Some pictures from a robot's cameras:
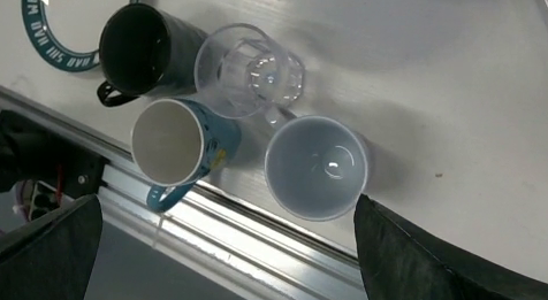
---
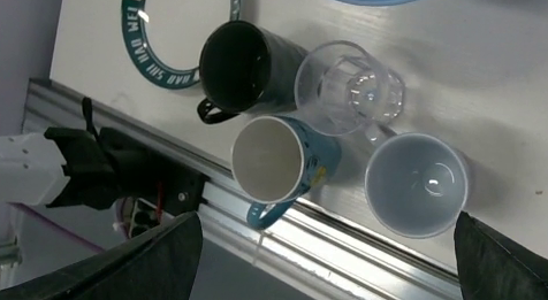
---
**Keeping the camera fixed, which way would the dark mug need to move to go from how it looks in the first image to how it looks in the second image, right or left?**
right

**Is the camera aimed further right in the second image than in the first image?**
no

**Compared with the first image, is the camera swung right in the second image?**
no

